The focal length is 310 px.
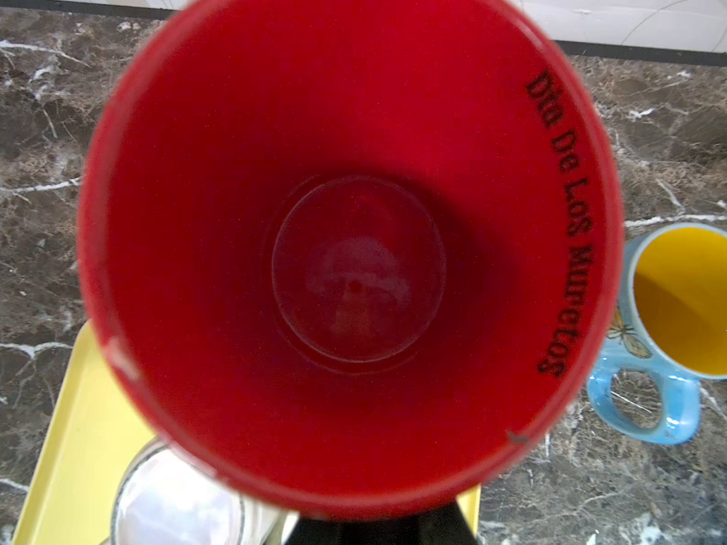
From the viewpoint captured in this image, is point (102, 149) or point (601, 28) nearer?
point (102, 149)

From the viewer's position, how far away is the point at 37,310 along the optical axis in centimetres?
32.5

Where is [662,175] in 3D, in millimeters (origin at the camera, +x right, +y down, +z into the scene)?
(309, -94, 295)

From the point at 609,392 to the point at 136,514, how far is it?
33.3 centimetres

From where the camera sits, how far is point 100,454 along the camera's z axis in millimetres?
292

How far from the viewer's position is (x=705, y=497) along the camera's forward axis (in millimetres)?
245

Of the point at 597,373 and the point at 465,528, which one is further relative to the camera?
the point at 597,373

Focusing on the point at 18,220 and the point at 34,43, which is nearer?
the point at 18,220

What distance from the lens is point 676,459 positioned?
0.825ft

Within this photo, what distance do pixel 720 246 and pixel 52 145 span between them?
1.989 ft

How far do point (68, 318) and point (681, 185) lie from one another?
24.88 inches

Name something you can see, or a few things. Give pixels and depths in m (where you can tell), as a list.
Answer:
- yellow tray (72, 425): 0.299 m
- blue butterfly mug (700, 302): 0.197 m
- skull mug (355, 264)

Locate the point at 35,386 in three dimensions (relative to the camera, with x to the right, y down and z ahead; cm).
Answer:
(-31.3, 10.2, 31.2)

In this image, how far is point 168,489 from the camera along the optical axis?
0.559ft

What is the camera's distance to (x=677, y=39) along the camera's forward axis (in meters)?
0.328

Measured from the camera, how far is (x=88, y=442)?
295 millimetres

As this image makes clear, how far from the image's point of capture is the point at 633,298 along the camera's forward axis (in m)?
0.169

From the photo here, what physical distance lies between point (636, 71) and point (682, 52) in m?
0.075
